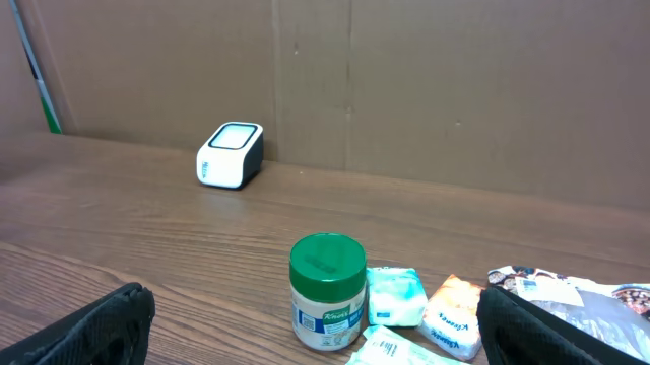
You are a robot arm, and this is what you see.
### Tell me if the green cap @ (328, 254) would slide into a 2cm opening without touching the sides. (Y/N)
N

